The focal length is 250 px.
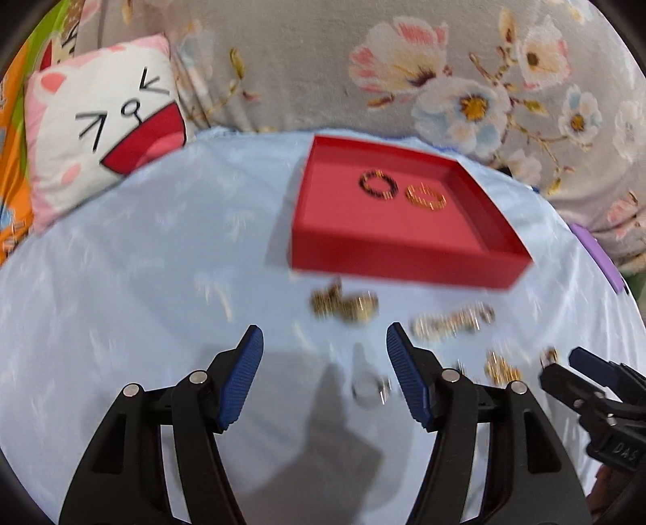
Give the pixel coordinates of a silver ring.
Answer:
(370, 390)

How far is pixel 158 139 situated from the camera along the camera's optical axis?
1.072 ft

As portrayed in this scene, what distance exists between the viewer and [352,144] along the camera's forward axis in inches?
13.68

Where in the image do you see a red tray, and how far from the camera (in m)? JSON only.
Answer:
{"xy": [404, 259], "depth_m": 0.190}

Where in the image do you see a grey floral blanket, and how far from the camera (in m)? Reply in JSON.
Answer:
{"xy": [404, 61], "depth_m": 0.322}

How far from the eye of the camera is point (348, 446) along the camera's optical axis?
0.369 feet

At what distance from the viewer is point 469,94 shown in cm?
34.0

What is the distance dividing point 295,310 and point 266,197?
16.6cm

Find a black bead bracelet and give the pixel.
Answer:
(378, 185)

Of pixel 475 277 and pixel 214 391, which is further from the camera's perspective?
pixel 475 277

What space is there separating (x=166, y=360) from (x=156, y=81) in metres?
0.469

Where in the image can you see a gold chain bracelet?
(425, 197)

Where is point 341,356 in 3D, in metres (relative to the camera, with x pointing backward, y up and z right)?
(-0.157, -0.063, 0.012)

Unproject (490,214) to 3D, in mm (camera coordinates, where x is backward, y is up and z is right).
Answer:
(-264, 61, 216)

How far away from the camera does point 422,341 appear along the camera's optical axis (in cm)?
17.1

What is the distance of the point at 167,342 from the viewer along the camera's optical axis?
143 millimetres

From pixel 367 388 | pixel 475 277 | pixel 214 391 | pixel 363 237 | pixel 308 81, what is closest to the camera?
pixel 214 391

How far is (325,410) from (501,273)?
0.656 ft

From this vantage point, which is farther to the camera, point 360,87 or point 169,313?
point 360,87

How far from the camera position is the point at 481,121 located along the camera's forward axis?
1.252 ft

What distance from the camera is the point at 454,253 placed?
0.183 m

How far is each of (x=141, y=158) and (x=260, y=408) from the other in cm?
42.3

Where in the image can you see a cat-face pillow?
[101, 133]
